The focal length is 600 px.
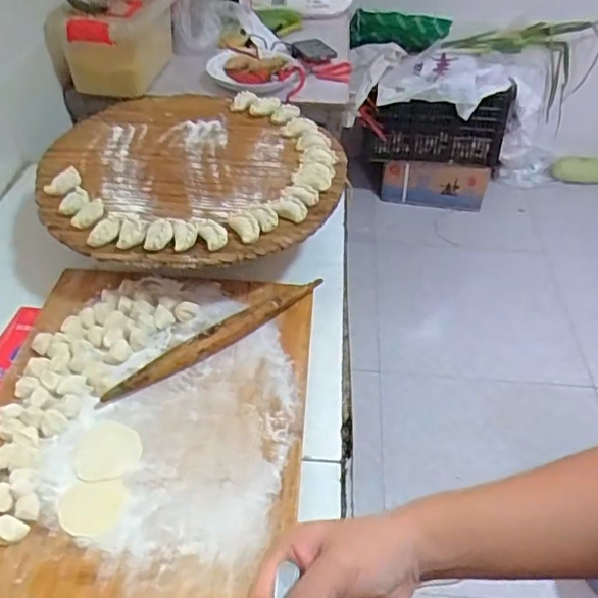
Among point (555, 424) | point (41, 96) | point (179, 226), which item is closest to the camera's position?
point (179, 226)

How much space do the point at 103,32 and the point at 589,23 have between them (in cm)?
168.2

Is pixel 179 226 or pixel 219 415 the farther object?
pixel 179 226

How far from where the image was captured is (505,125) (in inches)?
85.28

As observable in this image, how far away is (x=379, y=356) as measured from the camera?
1767 millimetres

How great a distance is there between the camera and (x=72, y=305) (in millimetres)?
843

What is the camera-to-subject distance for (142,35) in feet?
4.29

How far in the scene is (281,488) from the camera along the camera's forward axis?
0.65 meters

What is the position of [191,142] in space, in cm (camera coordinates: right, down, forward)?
(-18.1, -26.4, 101.2)

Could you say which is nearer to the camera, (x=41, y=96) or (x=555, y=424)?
(x=41, y=96)

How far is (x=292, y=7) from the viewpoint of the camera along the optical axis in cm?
175.5

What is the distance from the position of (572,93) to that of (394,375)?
1299mm

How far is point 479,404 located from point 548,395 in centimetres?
20.0

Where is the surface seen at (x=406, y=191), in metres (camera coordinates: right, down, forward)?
(0.424, -0.424, 2.369)

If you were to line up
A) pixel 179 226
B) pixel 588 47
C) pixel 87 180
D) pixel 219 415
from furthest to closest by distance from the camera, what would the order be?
pixel 588 47, pixel 87 180, pixel 179 226, pixel 219 415

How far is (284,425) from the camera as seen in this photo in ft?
2.31

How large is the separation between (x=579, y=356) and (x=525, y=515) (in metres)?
1.57

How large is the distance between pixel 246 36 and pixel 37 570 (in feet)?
4.51

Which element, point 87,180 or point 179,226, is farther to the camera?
point 87,180

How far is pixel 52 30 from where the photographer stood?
127.3 centimetres

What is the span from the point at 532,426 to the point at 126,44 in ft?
4.47

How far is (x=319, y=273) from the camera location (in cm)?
94.6

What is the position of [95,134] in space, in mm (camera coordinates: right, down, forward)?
(-346, -280, 1021)
